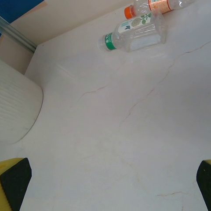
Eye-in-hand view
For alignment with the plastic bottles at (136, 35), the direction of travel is right.
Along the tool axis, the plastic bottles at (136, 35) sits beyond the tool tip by 324 mm.
